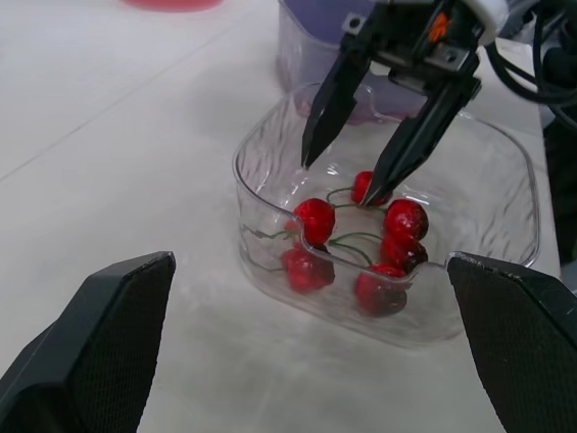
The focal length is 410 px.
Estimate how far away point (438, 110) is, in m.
0.197
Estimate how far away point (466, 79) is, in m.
0.192
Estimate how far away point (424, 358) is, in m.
0.222
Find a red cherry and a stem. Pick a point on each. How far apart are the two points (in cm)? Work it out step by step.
Red cherry: pixel (406, 217), depth ≈ 27.2 cm
Stem: pixel (331, 242), depth ≈ 27.9 cm
Gap in the image plane ≈ 5.3 cm
Depth gap = 27.9 - 27.2 = 0.7 cm
Straight-line distance = √(gap in the image plane² + depth gap²) = √(5.3² + 0.7²) = 5.3 cm
